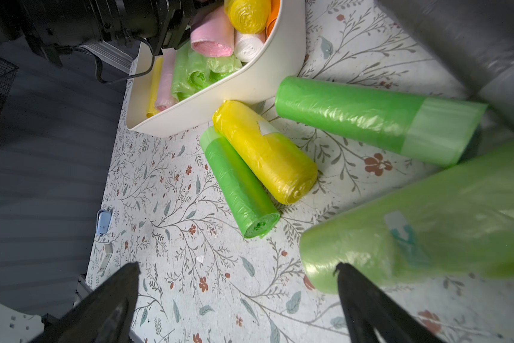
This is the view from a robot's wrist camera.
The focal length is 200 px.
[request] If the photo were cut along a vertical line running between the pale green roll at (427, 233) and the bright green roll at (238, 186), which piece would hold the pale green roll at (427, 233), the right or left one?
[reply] right
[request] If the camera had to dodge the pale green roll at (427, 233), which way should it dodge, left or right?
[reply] left
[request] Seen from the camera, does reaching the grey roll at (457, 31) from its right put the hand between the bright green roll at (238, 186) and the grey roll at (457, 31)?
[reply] no
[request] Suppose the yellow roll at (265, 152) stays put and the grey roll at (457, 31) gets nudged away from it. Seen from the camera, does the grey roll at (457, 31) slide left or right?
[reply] right
